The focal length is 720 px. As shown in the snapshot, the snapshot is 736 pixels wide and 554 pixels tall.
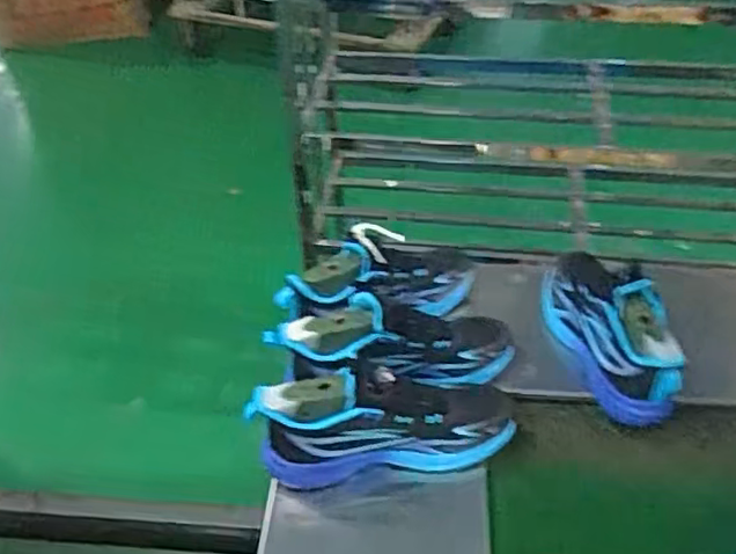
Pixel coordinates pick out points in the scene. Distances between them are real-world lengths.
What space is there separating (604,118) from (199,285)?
1.364 m

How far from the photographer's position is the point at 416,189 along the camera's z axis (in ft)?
4.844

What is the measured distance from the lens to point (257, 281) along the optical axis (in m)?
2.100

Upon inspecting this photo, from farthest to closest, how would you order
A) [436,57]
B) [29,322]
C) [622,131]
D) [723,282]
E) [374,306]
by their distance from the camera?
[29,322], [436,57], [622,131], [723,282], [374,306]

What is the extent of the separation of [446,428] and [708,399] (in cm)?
35.8

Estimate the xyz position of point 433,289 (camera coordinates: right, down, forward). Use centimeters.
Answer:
(9.0, 1.7, 98.4)

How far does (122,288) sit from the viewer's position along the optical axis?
2532mm

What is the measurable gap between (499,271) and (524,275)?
0.124ft

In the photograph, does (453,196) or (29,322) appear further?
(29,322)

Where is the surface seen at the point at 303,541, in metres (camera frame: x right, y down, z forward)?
(-0.076, 0.311, 0.841)

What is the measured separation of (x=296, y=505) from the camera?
856 mm

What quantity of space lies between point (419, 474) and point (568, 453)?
0.652 feet

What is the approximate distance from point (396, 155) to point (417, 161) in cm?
4.6

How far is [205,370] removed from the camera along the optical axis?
197.6 centimetres

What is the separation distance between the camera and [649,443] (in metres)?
0.887

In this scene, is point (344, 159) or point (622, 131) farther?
point (344, 159)

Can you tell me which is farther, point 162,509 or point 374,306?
point 162,509

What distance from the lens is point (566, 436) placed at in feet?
2.972

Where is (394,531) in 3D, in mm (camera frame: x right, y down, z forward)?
(31, 304, 855)

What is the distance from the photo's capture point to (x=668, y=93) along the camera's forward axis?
128.8 centimetres

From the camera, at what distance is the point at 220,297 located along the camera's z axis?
211.5cm

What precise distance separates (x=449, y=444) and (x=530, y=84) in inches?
30.43

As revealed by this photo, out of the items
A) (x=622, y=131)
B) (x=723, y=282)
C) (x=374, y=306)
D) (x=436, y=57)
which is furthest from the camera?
(x=436, y=57)
